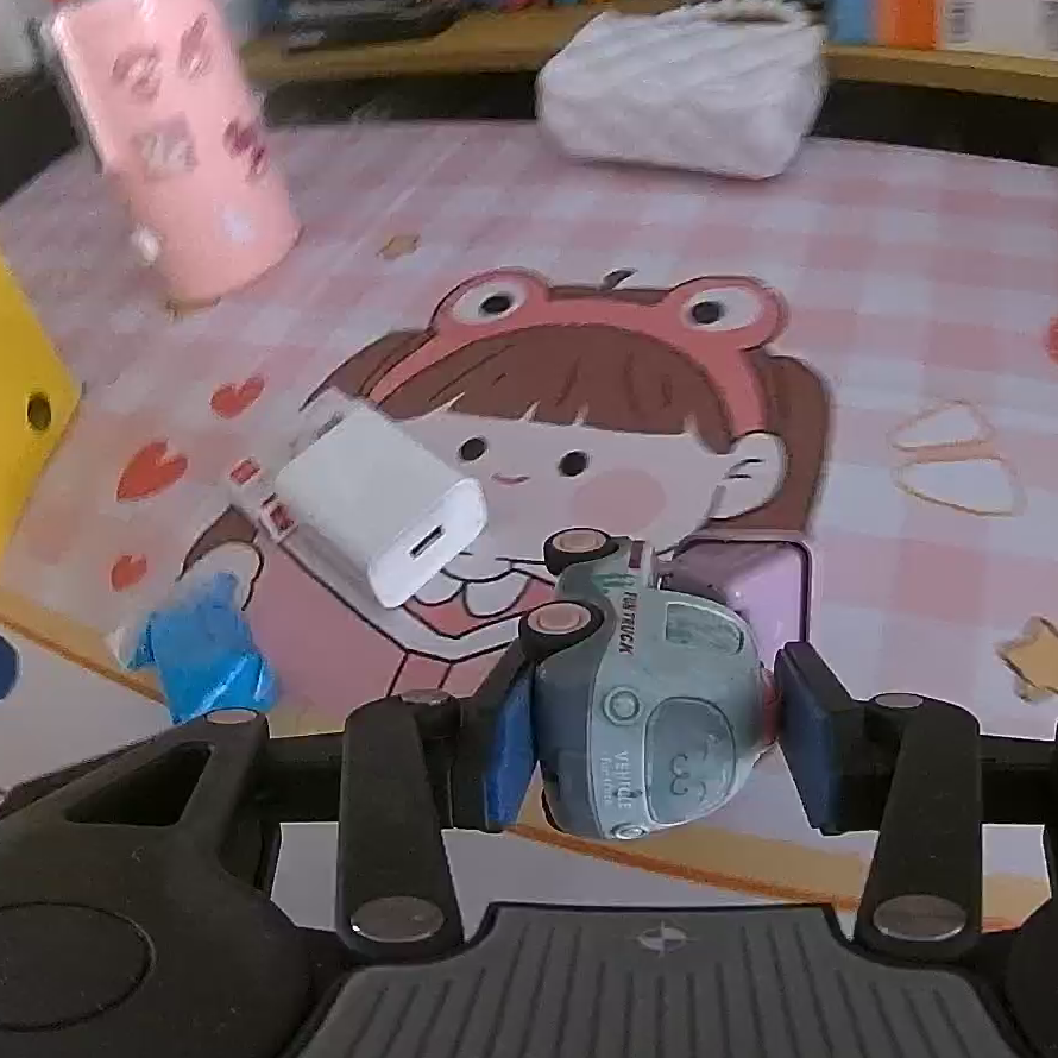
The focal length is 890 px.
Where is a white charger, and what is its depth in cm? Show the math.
Location: (367, 493)
Endpoints: (331, 560), (416, 441)
Apparent size = sqrt((416 - 331)**2 + (560 - 441)**2) = 146 px
True size ~ 4.3 cm
Depth = focal length * true size / apparent size = 890 * 4.3 / 146 = 26.2 cm
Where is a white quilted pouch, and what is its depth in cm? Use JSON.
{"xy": [718, 86], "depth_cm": 35.9}
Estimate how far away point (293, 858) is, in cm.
19.4
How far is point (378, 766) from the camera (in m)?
0.079
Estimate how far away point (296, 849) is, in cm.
19.5
